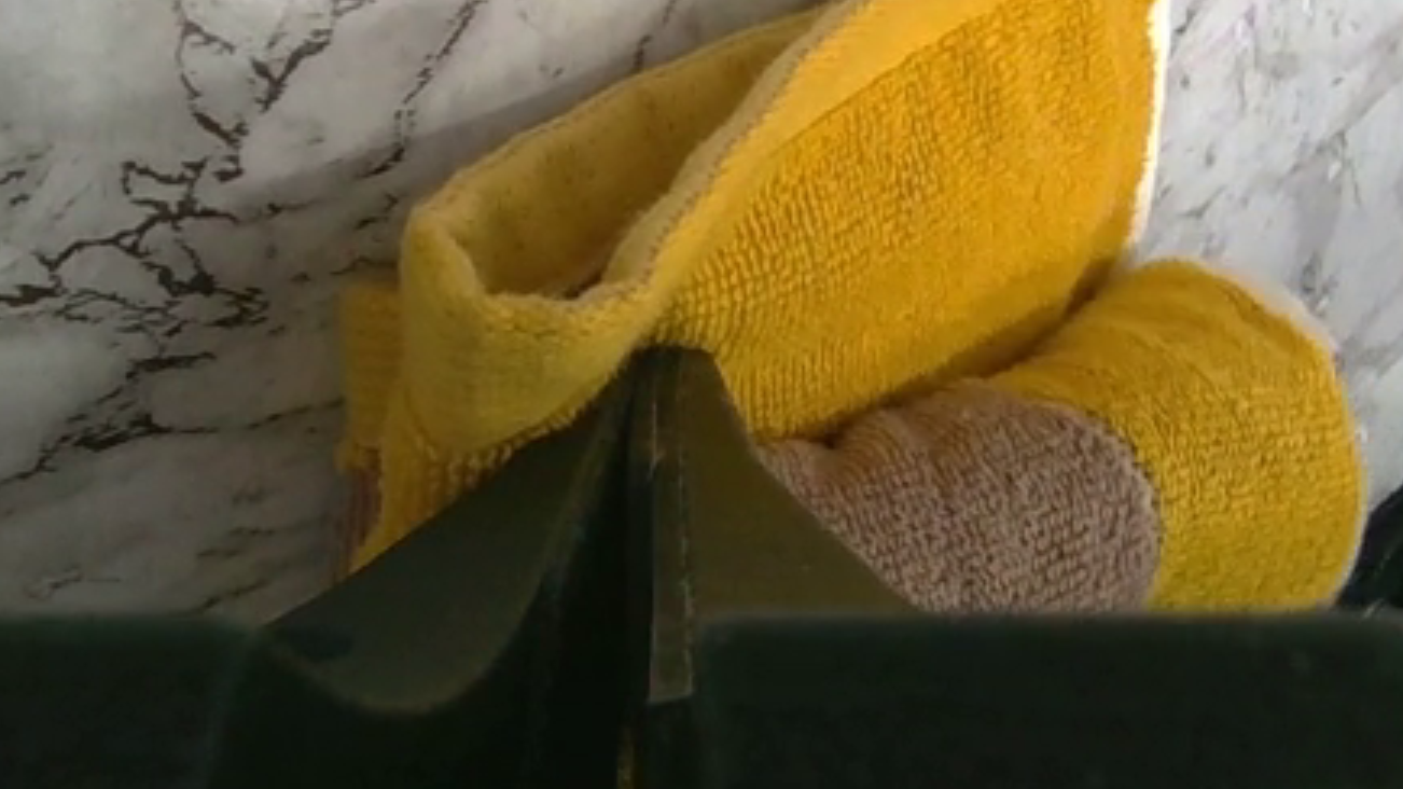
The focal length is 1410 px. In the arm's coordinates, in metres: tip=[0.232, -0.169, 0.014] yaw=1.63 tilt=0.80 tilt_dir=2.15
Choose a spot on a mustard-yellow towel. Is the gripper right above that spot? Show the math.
Mustard-yellow towel: at (822, 208)
Where the gripper would land: (593, 344)
Gap right in the picture ≈ 0.021 m
Gap up in the picture ≈ 0.015 m
Picture right, in the arm's axes = (cos(yaw), sin(yaw)) = (cos(1.63), sin(1.63)) = (-0.059, 0.998)
Picture up, in the arm's axes = (-sin(yaw), cos(yaw)) = (-0.998, -0.059)
Move = gap right × picture right + gap up × picture up = 0.021 × (-0.059, 0.998) + 0.015 × (-0.998, -0.059) = (-0.016, 0.020) m
Target = tip + move = (0.232, -0.169) + (-0.016, 0.020) = (0.216, -0.149) m
Length of the move = √((-0.016)² + 0.020²) = 0.026 m
Lined up (within 0.02 m)? 0.026 ≥ 0.02, so no
